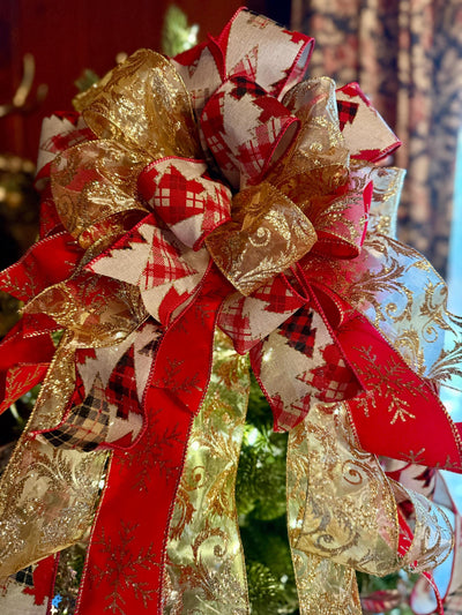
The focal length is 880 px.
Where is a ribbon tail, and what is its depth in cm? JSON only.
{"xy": [153, 469], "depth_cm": 77.6}
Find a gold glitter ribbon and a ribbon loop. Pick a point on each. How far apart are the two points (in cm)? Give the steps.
Gold glitter ribbon: at (211, 500), depth ≈ 79.4 cm
Ribbon loop: at (246, 130), depth ≈ 75.3 cm
Gap in the image plane ≈ 32.6 cm
Depth gap = 79.4 − 75.3 = 4.1 cm
Distance = √(gap in the image plane² + depth gap²) = √(32.6² + 4.1²) = 32.9 cm
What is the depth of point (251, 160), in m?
0.76
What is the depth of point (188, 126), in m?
0.81
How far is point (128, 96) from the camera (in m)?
0.79
